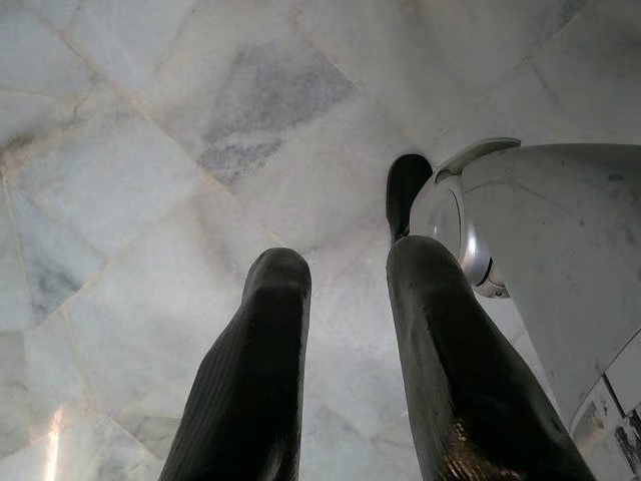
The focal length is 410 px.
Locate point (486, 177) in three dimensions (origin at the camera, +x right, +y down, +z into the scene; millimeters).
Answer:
(89, -33, 222)

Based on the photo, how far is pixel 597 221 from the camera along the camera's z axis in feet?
0.423

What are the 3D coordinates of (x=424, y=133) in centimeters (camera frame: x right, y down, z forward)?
(15.0, -15.7, 60.8)

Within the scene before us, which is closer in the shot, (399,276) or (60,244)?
(399,276)

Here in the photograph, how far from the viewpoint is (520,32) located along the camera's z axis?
0.577 metres

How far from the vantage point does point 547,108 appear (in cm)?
59.0

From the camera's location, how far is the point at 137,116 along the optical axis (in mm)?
643

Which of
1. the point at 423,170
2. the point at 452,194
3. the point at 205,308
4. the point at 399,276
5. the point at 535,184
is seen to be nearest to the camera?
the point at 399,276

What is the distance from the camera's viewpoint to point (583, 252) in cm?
13.3

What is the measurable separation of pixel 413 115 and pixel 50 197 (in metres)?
0.605

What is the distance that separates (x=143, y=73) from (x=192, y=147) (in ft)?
0.446

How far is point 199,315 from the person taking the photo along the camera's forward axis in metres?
0.687

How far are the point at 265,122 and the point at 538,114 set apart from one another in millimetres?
403

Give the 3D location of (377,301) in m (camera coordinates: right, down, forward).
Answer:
(0.086, 0.099, 0.655)

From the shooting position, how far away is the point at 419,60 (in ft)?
1.945

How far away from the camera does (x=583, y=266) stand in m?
0.132

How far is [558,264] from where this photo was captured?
145 millimetres

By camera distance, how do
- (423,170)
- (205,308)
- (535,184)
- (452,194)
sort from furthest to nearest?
(205,308) → (423,170) → (452,194) → (535,184)

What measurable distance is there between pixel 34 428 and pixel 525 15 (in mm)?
1073

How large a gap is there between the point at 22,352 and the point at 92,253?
0.238m

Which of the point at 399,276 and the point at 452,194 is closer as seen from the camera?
the point at 399,276

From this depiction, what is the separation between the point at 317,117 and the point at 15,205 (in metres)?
0.534

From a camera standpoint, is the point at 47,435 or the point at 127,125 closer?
the point at 127,125
